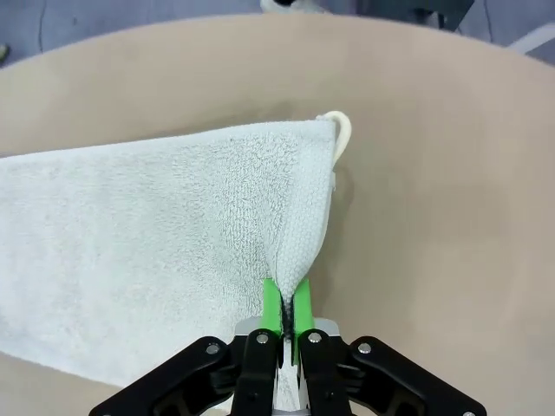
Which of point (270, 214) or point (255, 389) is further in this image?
point (270, 214)

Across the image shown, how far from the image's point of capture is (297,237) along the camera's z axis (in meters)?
0.137

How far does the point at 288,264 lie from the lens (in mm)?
135

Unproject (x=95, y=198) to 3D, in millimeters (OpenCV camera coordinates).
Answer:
(-125, -11, 189)

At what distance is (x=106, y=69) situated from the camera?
19.8 cm

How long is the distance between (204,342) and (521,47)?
33.04 inches

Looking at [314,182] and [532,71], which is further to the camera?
[532,71]

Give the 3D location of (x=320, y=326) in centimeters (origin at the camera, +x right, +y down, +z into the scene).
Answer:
(1.5, 4.1, 11.0)

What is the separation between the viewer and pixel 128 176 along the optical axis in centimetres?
18.4

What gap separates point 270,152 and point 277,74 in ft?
0.259

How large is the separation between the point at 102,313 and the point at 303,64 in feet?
0.749

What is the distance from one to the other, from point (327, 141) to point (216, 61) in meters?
0.113

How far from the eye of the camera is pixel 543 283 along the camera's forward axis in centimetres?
20.6

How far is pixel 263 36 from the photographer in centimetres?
19.5

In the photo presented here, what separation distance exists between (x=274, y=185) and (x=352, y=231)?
0.257 ft

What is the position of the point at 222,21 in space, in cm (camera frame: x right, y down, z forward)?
(-4.1, -14.1, 19.5)

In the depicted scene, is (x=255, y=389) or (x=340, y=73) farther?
(x=340, y=73)

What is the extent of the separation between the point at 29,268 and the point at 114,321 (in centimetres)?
9.2

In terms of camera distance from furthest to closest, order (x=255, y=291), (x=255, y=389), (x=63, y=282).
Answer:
(x=63, y=282) → (x=255, y=291) → (x=255, y=389)

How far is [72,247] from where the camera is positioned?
0.641ft

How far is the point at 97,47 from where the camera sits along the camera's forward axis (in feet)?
0.646

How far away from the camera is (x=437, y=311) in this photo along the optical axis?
209mm

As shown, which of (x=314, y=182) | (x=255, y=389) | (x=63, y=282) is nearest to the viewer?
(x=255, y=389)
